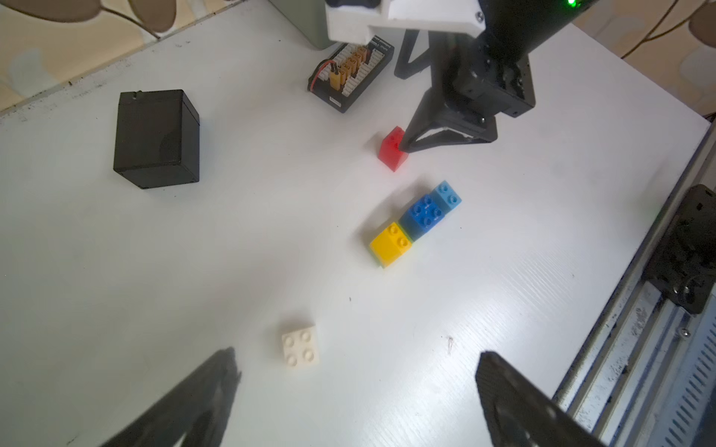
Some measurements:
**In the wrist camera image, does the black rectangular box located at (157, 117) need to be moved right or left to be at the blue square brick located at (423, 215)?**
right

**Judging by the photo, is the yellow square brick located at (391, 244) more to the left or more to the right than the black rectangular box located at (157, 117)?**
right

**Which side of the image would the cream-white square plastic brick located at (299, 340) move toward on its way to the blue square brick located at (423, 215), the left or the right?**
right

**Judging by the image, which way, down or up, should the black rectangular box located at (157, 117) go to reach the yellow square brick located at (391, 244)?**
down

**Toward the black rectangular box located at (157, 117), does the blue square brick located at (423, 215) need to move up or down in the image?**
up

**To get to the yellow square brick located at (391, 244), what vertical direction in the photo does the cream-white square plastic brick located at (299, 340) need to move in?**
up

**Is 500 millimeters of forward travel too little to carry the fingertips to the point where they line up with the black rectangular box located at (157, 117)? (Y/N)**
N

